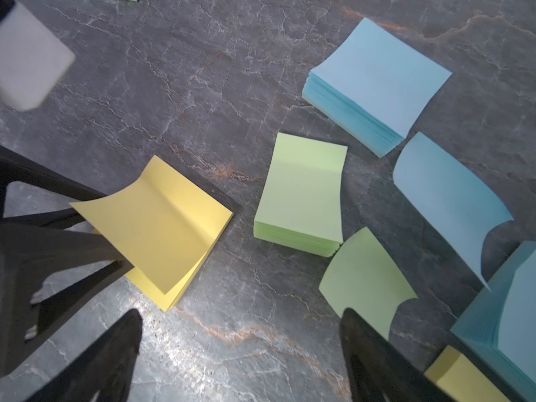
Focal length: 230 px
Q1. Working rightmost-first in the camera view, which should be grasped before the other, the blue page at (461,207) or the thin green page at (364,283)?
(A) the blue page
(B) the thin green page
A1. A

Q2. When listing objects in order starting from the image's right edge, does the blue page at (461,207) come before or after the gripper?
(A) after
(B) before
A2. B

